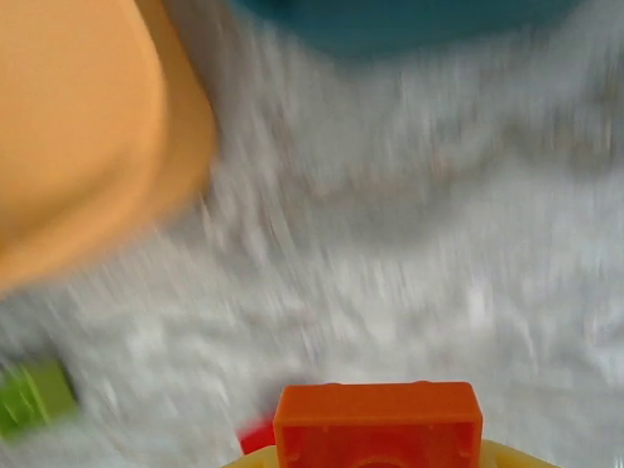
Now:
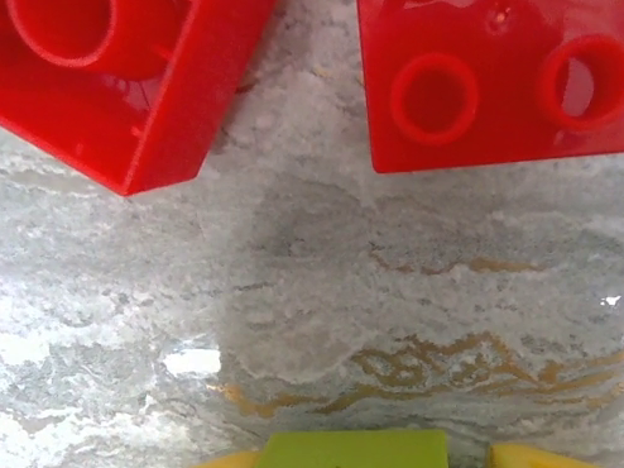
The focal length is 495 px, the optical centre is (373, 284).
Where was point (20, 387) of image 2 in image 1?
out of view
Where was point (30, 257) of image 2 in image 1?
out of view
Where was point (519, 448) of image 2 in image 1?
moved
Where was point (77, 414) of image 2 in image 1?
out of view
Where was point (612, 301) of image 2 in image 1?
out of view
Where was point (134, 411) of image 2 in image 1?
out of view
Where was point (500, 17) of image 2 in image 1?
out of view
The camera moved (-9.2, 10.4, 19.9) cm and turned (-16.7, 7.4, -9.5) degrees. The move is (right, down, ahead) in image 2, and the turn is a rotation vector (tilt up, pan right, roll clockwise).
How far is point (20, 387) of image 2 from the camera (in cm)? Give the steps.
In image 1: out of view, so can't triangulate
Depth ≈ 9.8 cm
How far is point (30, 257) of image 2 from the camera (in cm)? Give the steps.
In image 1: out of view, so can't triangulate
Depth ≈ 8.8 cm
